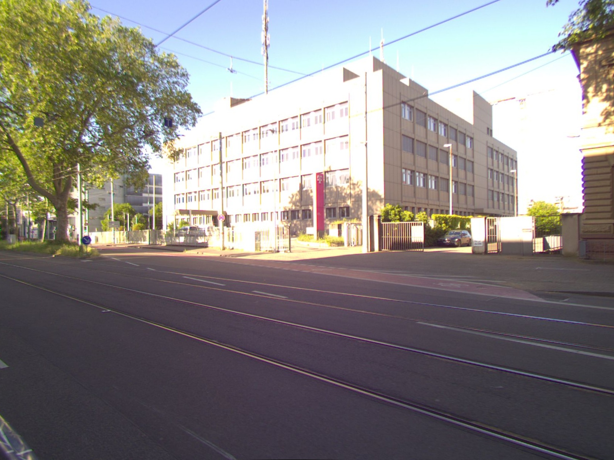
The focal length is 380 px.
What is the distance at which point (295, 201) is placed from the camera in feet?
198

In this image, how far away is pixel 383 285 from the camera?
10804mm

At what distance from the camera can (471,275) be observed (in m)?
13.5

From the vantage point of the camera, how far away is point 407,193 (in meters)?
55.6

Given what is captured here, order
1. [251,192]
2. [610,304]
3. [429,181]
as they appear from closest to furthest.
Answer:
[610,304] < [429,181] < [251,192]

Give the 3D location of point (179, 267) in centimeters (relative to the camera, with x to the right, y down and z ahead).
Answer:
(-607, 172, 1798)

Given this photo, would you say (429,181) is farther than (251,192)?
No

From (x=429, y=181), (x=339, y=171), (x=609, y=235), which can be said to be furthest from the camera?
(x=429, y=181)

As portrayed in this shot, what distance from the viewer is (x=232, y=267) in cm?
1765

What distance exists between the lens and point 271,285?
36.6 feet

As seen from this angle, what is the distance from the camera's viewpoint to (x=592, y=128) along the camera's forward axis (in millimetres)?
18140

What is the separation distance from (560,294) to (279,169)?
55570mm

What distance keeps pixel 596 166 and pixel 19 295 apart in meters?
22.8

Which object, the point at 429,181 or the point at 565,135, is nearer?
the point at 565,135

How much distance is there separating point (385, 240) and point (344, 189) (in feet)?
92.4

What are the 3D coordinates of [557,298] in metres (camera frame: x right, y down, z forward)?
(5.52, 1.47, 8.62)

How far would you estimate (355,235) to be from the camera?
33504mm

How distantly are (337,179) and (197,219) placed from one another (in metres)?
35.5

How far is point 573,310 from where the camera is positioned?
23.6 ft

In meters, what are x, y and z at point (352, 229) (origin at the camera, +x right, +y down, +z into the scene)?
(3.99, -0.03, 33.60)

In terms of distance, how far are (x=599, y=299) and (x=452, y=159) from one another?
65605mm

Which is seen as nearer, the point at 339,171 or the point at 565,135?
the point at 565,135

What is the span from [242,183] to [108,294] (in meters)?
59.9
